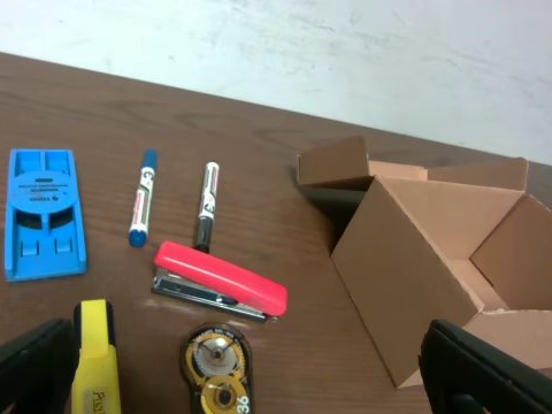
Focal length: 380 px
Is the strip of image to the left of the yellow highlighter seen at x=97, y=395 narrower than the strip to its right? yes
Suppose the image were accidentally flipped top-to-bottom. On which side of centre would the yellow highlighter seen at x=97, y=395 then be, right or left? left
